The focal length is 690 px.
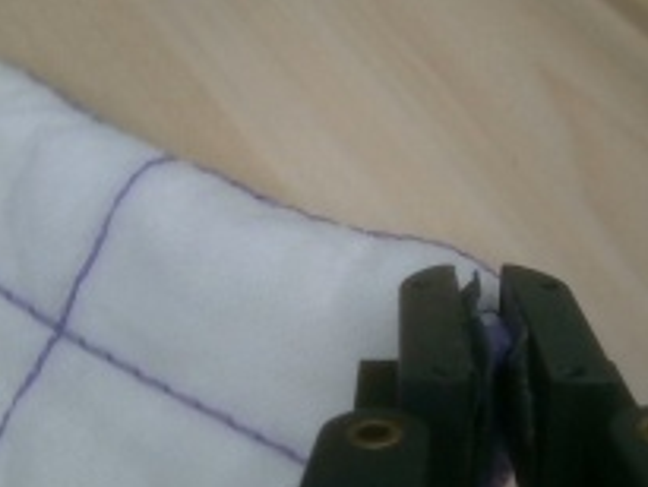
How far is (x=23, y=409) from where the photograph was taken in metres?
0.142

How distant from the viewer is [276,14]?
0.185 metres

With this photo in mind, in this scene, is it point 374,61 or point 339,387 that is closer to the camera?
point 339,387

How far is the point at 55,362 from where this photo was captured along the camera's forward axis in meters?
0.146

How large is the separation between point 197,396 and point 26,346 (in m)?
0.038

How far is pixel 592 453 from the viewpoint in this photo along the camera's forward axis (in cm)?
6.9

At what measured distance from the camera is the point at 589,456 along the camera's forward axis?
0.227 feet

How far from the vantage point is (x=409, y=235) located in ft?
0.491

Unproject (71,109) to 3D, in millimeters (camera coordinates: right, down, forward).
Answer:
(-59, -32, 174)

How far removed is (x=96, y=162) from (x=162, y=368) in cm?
5.0

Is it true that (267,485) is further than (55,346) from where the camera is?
No

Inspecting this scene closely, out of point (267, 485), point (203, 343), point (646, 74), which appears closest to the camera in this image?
point (267, 485)

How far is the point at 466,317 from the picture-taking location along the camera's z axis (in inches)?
3.48

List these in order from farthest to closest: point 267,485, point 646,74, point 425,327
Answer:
point 646,74
point 267,485
point 425,327

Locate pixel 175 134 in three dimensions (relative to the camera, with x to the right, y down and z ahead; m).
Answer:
(-0.034, -0.026, 0.170)

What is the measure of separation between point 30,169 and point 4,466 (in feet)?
0.219

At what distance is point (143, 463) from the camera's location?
0.437 ft

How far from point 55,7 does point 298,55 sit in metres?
0.068

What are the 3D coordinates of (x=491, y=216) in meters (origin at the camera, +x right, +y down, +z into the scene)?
(0.037, -0.006, 0.150)

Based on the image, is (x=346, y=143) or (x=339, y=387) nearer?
(x=339, y=387)

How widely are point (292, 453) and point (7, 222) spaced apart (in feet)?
0.294

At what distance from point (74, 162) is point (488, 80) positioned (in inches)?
3.87

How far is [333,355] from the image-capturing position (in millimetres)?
119
